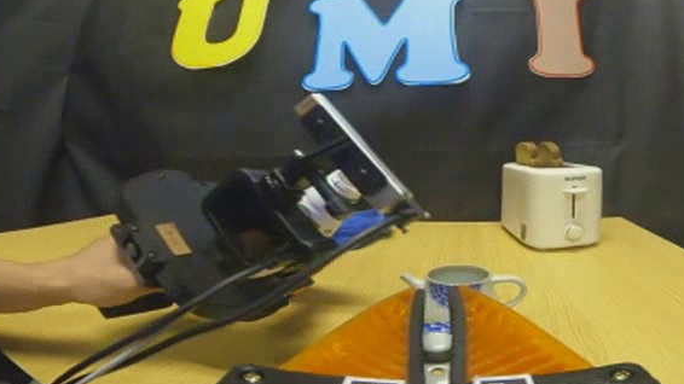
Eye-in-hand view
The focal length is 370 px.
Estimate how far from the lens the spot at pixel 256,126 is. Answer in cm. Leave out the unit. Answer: 81
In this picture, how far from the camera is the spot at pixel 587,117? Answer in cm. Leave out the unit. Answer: 61
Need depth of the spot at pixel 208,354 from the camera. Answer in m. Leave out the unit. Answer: 0.28
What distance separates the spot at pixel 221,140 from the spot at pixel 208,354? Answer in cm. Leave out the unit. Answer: 66
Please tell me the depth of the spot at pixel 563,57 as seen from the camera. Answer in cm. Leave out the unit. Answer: 60
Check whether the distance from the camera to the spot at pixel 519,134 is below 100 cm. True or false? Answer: True.
